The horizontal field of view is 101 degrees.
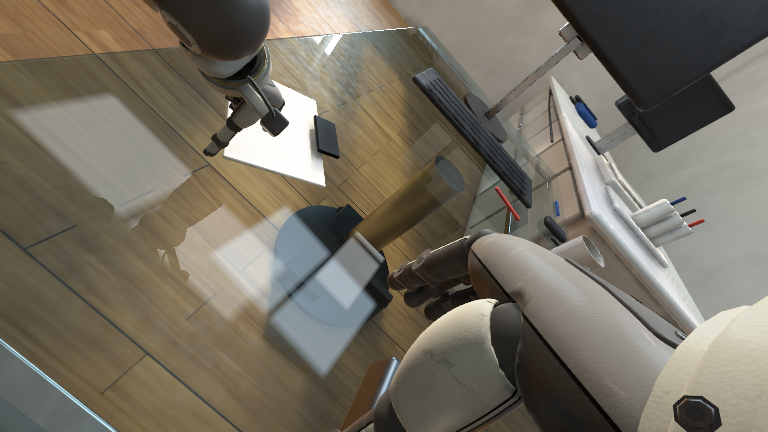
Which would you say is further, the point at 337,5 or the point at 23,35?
the point at 337,5

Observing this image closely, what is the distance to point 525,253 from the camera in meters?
0.09

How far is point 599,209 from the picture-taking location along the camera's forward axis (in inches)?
47.96

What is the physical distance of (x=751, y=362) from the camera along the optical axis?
0.03m

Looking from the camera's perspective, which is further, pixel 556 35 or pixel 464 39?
pixel 464 39

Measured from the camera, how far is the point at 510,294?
0.251 ft

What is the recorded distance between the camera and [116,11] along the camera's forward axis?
1386 millimetres

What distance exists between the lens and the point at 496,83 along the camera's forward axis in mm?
4396

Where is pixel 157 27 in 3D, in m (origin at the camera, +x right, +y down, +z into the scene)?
(-1.060, -0.882, 1.488)

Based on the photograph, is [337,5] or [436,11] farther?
[436,11]

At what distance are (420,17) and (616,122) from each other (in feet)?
9.62

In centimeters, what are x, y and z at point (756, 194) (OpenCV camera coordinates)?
(261.2, -15.1, 222.9)

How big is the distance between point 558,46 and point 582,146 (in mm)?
2738

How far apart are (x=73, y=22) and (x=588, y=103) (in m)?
4.87

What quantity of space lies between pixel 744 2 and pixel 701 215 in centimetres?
213.1

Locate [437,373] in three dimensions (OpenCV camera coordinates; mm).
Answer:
(12, 36, 73)

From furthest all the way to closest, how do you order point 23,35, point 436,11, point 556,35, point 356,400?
point 436,11
point 556,35
point 23,35
point 356,400

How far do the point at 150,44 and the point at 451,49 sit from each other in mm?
3891

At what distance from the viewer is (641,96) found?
3.670ft

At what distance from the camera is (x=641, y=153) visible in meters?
3.63

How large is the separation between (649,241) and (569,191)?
383 millimetres

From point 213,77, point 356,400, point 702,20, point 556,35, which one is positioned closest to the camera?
point 213,77

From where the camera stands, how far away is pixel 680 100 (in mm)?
2051
